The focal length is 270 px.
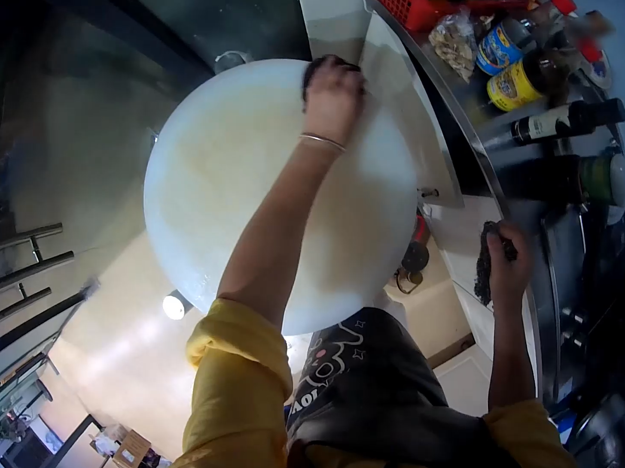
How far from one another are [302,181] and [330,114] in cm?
8.3

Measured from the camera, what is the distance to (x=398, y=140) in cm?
34.7

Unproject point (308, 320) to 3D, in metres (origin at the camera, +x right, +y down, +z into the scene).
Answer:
(-0.008, 0.133, 0.391)

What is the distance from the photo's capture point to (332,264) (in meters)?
0.377

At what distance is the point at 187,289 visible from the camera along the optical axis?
395 mm

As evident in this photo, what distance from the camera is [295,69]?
12.89 inches

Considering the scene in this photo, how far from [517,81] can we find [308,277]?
43.0cm

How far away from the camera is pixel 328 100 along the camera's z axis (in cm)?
27.0

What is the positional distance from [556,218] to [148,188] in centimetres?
72.8

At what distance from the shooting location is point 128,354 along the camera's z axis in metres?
1.357

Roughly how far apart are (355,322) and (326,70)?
1.940ft

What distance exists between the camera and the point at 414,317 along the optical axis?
1.192m

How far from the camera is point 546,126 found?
249mm

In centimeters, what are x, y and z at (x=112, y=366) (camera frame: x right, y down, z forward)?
(-160.0, 101.2, 142.9)

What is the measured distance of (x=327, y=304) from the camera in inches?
15.22

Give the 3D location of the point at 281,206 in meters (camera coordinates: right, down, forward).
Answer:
(-0.031, -0.028, 0.263)
